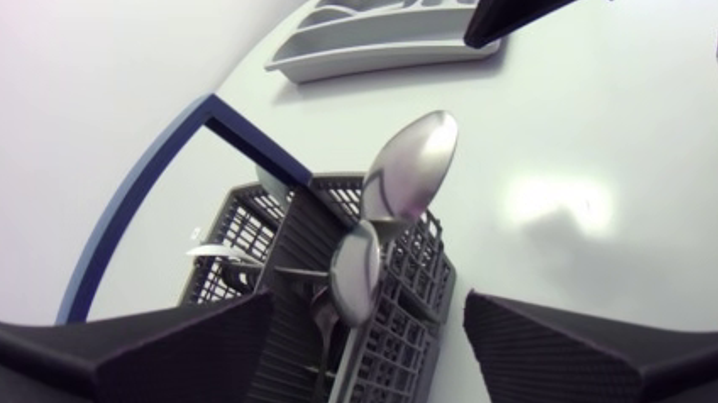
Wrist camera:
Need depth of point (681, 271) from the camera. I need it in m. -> 0.192 meters
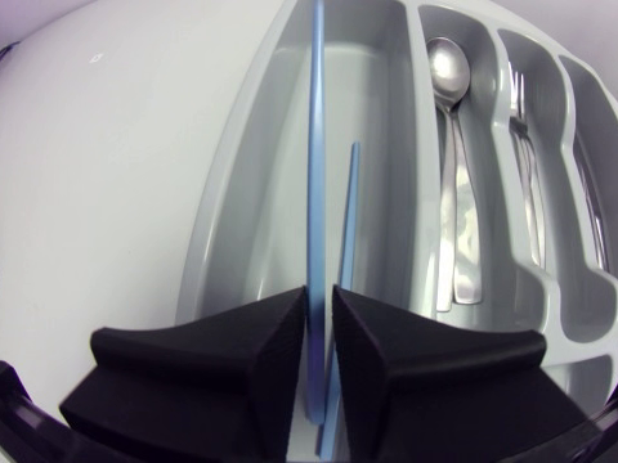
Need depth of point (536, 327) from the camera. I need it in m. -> 0.092 meters
